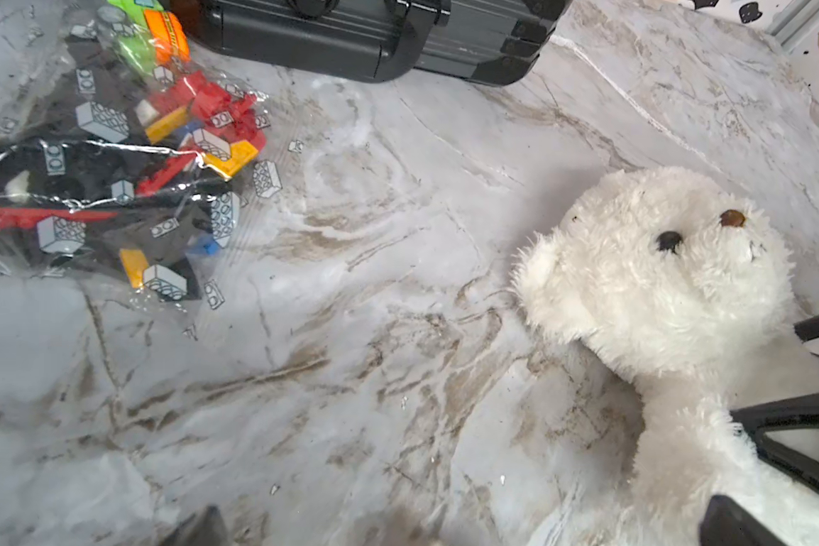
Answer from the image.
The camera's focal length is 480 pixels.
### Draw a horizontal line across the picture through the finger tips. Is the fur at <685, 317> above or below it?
Above

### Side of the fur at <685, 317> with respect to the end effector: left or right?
right

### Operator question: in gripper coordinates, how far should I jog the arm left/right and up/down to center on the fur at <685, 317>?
Right by 0.117 meters; down by 0.045 meters

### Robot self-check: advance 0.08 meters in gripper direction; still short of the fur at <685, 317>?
Yep

